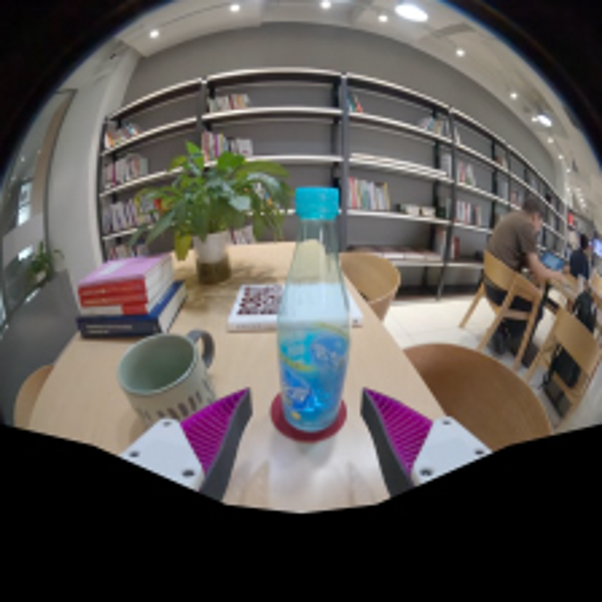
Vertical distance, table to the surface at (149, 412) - 67 mm
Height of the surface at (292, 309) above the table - 148 mm
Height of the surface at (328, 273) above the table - 174 mm
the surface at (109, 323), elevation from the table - 36 mm
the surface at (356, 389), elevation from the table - 0 mm
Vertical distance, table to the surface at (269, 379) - 0 mm
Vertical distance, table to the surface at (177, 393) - 81 mm
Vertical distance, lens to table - 230 mm
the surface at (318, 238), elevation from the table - 198 mm
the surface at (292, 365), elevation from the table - 100 mm
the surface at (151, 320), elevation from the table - 40 mm
